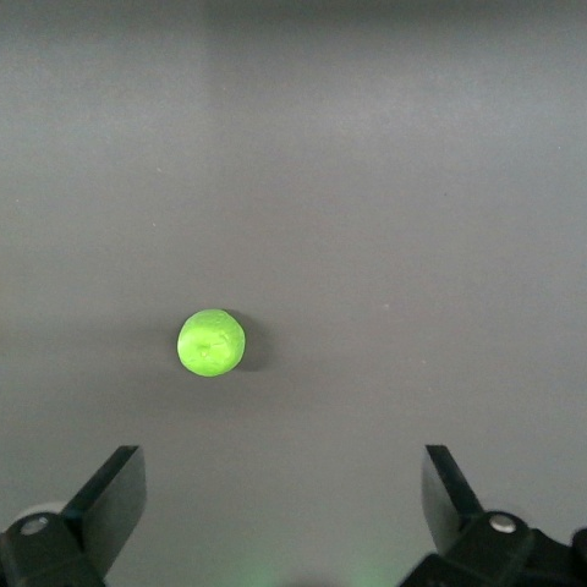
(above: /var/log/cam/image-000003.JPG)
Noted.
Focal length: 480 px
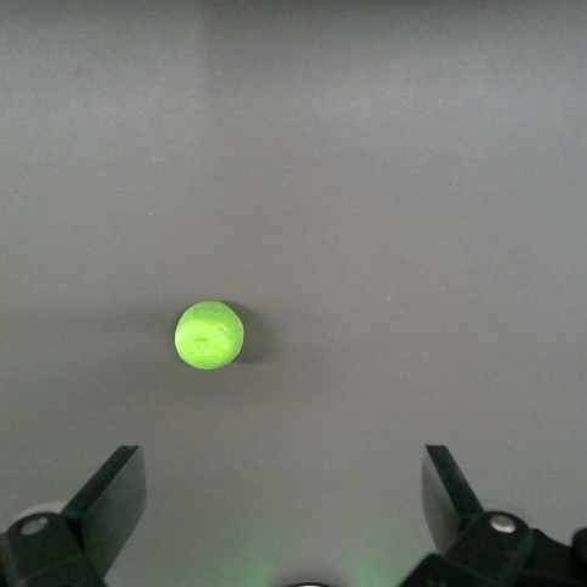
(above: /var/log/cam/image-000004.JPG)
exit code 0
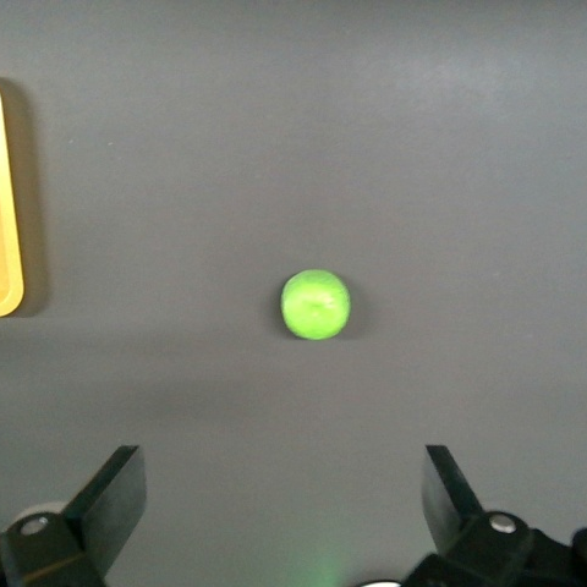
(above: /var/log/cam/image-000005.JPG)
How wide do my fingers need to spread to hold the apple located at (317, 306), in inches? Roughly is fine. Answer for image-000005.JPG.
I'd put it at 3 in.
